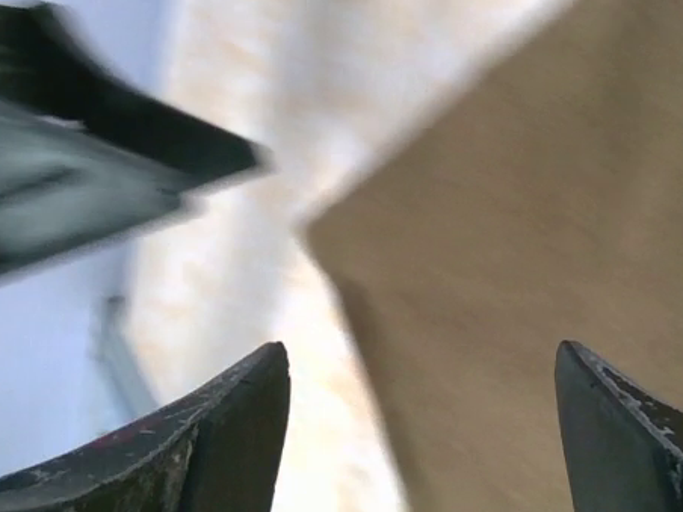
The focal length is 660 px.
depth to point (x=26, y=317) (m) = 0.72
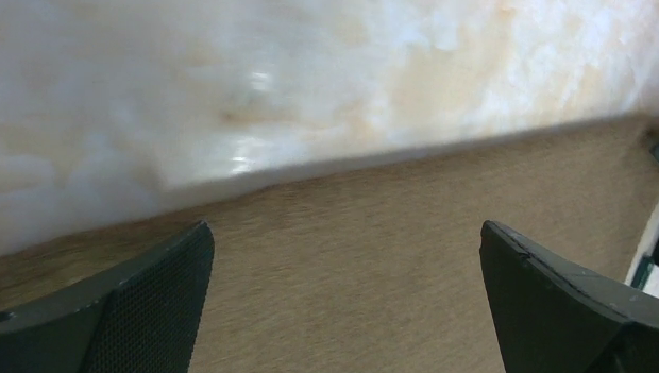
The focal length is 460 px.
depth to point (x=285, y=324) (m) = 0.22
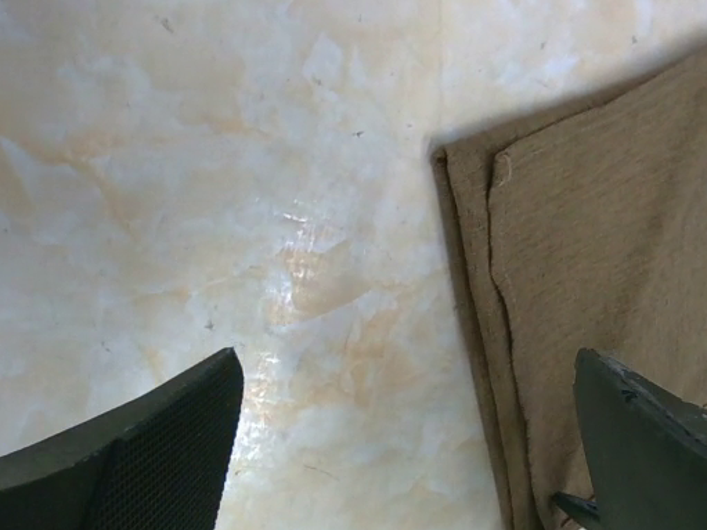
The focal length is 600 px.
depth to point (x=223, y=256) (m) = 0.21
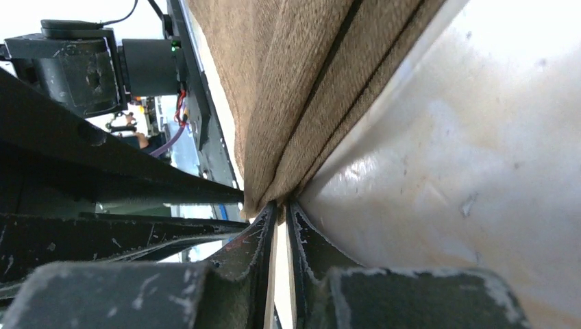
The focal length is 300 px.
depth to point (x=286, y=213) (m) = 0.14
